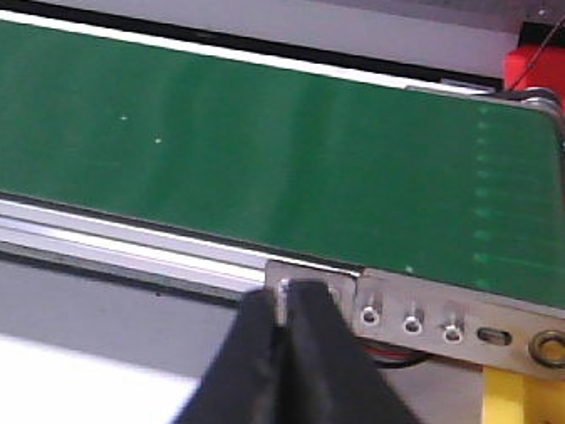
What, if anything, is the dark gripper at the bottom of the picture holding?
Nothing that can be seen
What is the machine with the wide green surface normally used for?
It is a conveyor, normally used to carry items from one place to another.
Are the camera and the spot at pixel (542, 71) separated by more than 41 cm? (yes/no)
Yes
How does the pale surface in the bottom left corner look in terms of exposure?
Overexposed, almost pure white
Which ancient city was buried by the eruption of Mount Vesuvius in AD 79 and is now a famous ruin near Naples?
The city was Pompeii.
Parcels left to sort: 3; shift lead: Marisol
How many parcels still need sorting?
3 parcels
